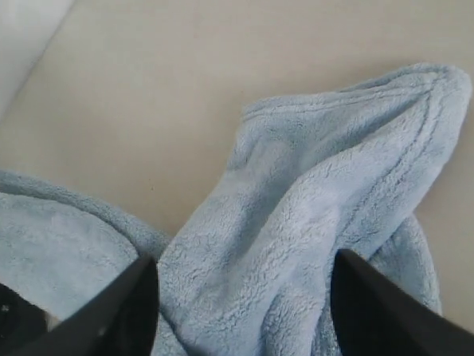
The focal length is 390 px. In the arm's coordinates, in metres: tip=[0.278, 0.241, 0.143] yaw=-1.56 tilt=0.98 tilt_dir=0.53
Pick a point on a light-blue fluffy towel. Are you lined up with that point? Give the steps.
Light-blue fluffy towel: pixel (330, 172)
Going straight down, the gripper lands at: (391, 323)
Gap right in the picture ~ -0.014 m
Gap up in the picture ~ 0.088 m
Picture right, in the arm's axes = (cos(yaw), sin(yaw)) = (cos(-1.56), sin(-1.56)) = (0.011, -1.000)
Picture up, in the arm's axes = (-sin(yaw), cos(yaw)) = (1.000, 0.011)
Move = gap right * picture right + gap up * picture up = -0.014 * (0.011, -1.000) + 0.088 * (1.000, 0.011) = (0.088, 0.015) m
Target = tip + move = (0.278, 0.241) + (0.088, 0.015) = (0.366, 0.256) m
Distance to move = sqrt(0.088**2 + 0.015**2) = 0.089 m
Lined up (within 0.02 m)? 0.089 >= 0.02, so no
